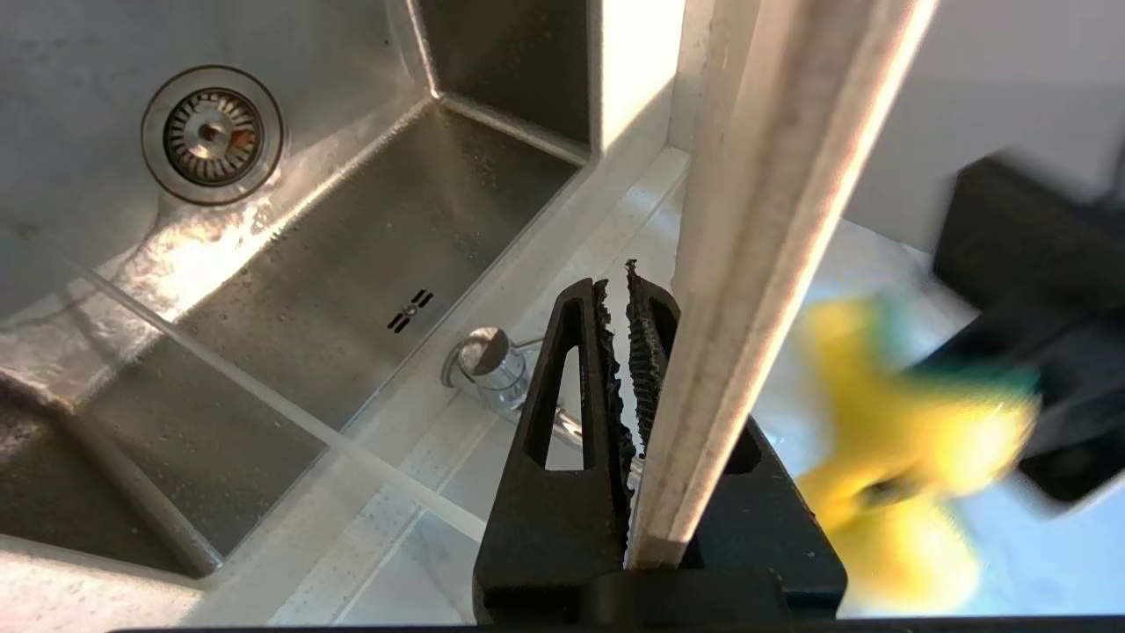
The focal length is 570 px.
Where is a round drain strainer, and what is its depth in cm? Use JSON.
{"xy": [213, 117], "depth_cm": 46.3}
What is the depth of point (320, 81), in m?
0.528
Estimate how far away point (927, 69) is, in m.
0.544
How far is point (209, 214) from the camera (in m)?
0.493
